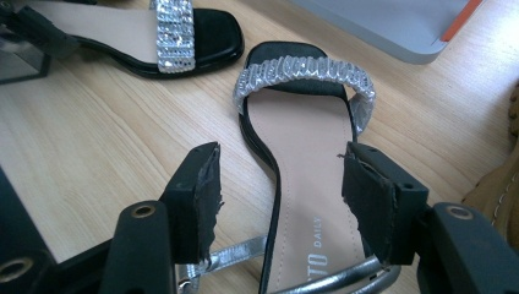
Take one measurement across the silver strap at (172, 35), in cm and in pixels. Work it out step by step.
True span ≈ 3.0 cm
Edge pixels: (157, 37), (194, 34)
Span in the image = √((194 - 157)² + (37 - 34)²) = 37 px
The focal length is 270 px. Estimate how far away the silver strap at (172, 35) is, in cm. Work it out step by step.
Depth = focal length · true span / span in the image = 270 · 3.0 / 37 = 21.9 cm
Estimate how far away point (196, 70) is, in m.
0.236
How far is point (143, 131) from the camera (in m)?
0.215
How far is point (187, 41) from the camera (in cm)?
22.0
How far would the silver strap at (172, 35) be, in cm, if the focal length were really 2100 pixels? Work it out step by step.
Depth = focal length · true span / span in the image = 2100 · 3.0 / 37 = 170.3 cm
